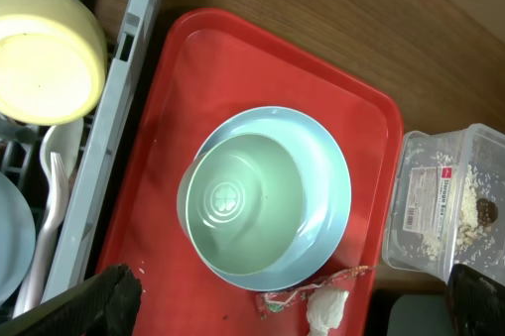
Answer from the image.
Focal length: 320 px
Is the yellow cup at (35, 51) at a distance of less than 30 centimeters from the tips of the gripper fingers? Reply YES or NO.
YES
